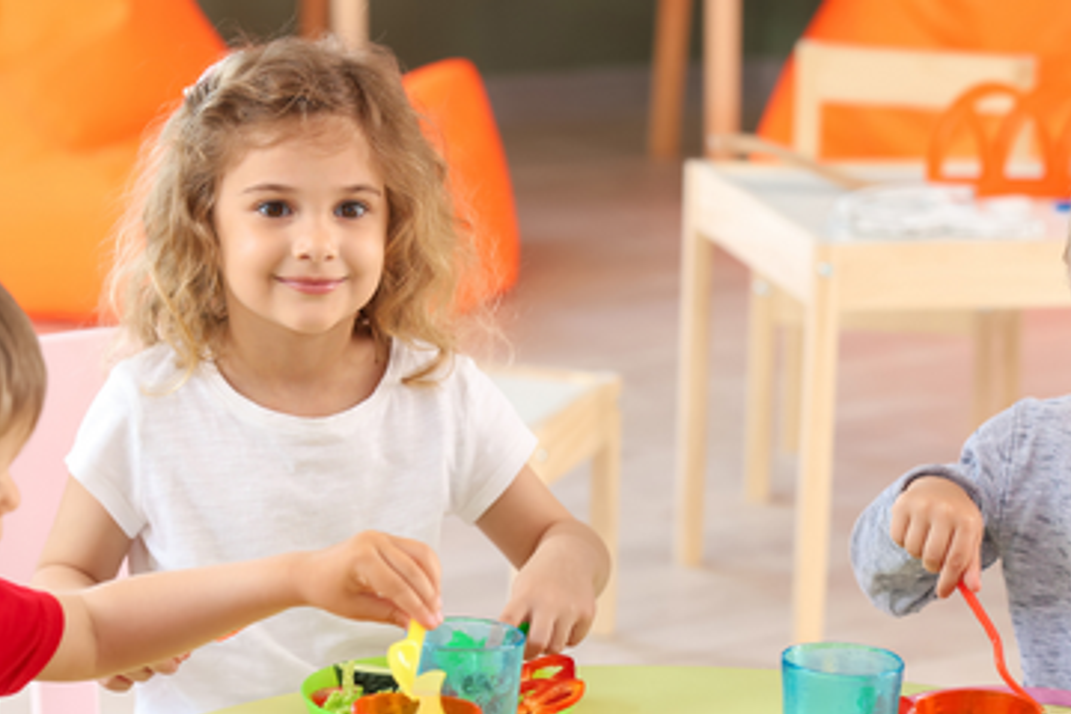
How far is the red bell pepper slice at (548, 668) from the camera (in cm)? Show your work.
Endpoints: (522, 668), (575, 665)
Real size ~ 3.5 cm
Size in the image = sqrt((575 - 522)**2 + (668 - 665)**2) = 53 px
Focal length ~ 3760 px
Distance = focal length * real size / size in the image = 3760 * 3.5 / 53 = 248.3 cm
